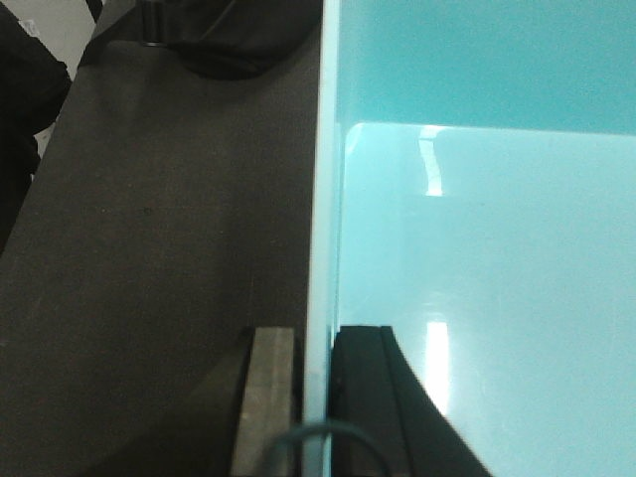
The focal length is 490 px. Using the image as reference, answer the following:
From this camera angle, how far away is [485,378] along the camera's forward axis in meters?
0.20

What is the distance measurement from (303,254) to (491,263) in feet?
1.09

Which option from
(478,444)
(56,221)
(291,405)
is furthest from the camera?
(56,221)

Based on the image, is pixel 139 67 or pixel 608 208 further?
pixel 139 67

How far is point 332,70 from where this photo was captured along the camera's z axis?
0.12 meters

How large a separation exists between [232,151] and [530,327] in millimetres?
400

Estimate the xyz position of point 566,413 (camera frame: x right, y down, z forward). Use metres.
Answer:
(0.103, 0.078, 0.197)

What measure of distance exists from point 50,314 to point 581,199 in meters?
0.43

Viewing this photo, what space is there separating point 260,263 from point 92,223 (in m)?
0.18

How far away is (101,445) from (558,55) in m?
0.41

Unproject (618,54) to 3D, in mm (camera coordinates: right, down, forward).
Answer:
(127, -66, 202)

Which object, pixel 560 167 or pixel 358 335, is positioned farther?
pixel 560 167

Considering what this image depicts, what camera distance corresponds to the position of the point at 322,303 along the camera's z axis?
98 mm

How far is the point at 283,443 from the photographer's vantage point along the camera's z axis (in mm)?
79

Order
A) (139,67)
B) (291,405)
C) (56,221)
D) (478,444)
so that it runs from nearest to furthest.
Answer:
(291,405)
(478,444)
(56,221)
(139,67)

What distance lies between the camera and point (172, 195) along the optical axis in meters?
0.54

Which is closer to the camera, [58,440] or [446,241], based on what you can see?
[446,241]

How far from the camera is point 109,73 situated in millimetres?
647

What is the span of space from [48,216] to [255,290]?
0.740ft

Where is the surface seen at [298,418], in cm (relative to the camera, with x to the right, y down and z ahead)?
(-0.1, 3.5, 8.5)

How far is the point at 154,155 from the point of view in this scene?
1.908 feet

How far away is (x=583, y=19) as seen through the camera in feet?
0.63

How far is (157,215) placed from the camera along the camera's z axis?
0.55 m
